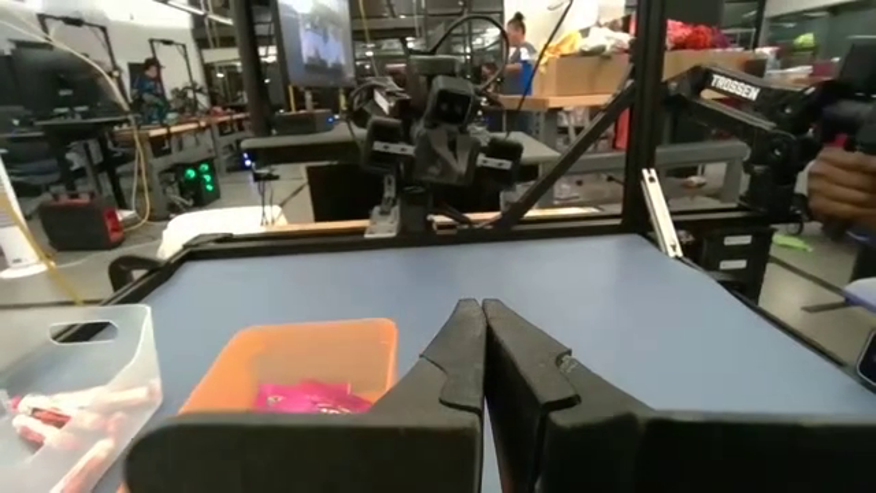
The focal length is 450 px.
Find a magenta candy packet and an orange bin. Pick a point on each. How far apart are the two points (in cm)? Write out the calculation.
Magenta candy packet: pixel (308, 397), depth ≈ 34.4 cm
Orange bin: pixel (326, 351), depth ≈ 36.3 cm
Offset in the image plane ≈ 3.3 cm
Depth offset = 36.3 - 34.4 = 1.9 cm
Total distance = √(offset in the image plane² + depth offset²) = √(3.3² + 1.9²) = 3.8 cm
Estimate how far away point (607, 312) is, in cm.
48.2
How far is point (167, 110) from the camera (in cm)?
440.4
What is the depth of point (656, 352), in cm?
40.7
